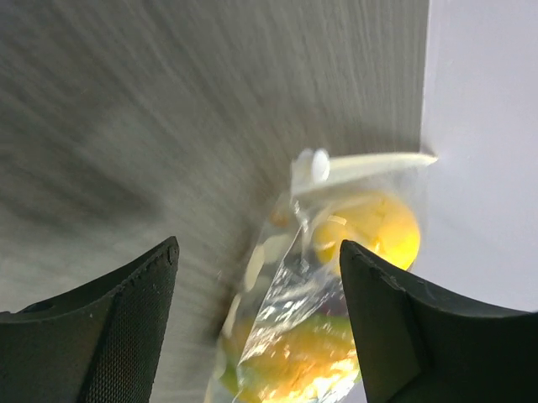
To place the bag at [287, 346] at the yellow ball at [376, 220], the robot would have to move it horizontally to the right in the image.
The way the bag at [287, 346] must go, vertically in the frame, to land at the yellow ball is up.
